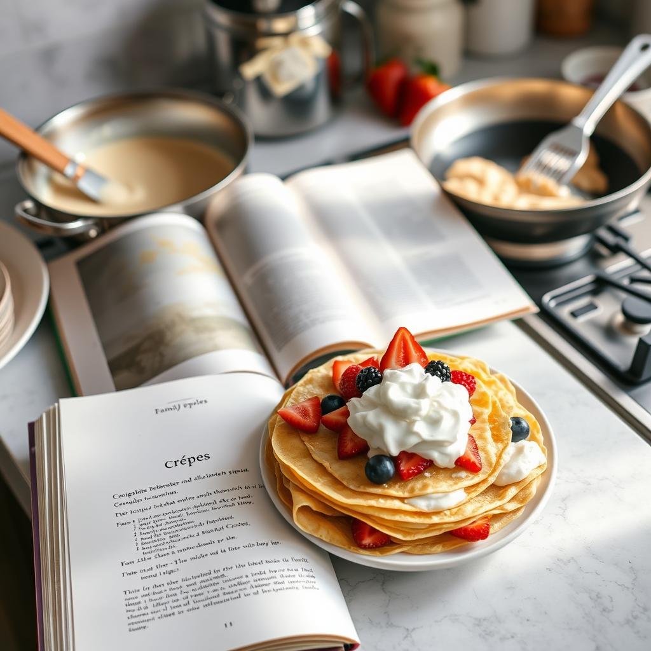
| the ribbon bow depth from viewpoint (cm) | 119 |
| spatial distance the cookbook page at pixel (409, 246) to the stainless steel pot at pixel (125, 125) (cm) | 34 |
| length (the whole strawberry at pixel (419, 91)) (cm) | 7 |
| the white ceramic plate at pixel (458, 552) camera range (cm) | 85 |
